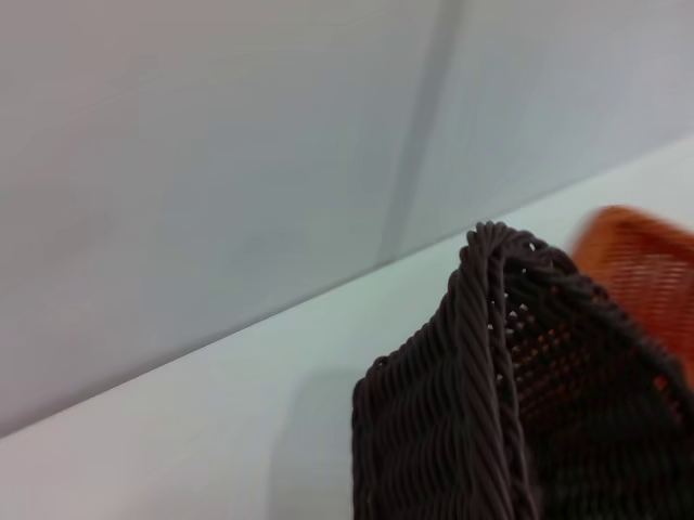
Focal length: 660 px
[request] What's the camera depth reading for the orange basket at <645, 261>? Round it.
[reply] approx. 0.57 metres
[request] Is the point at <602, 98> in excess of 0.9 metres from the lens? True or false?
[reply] false
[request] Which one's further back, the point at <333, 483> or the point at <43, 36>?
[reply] the point at <333, 483>
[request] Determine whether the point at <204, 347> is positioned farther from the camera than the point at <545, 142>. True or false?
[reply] false
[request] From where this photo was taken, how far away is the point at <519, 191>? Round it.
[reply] approx. 0.67 metres
